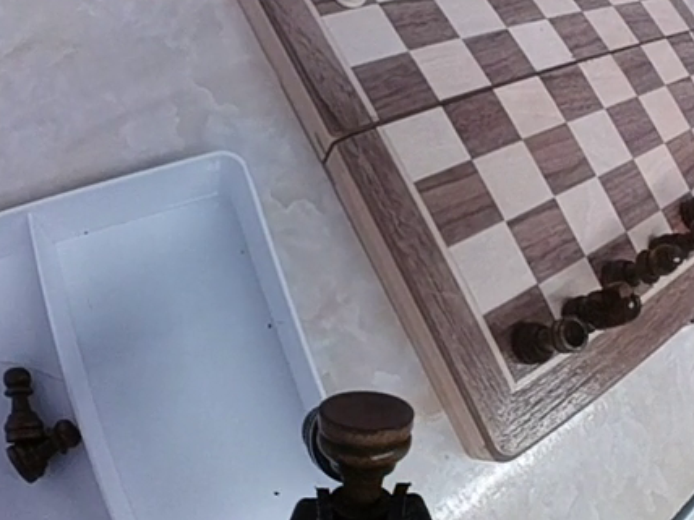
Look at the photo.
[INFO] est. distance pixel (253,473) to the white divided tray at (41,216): 5 inches.
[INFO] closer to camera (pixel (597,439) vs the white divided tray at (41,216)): The white divided tray at (41,216).
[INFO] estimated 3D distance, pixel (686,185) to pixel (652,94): 2 inches.
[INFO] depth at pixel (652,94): 11 inches.
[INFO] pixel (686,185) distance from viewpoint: 11 inches.
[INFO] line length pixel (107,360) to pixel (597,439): 9 inches.
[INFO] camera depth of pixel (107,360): 8 inches.
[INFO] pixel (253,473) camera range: 8 inches.
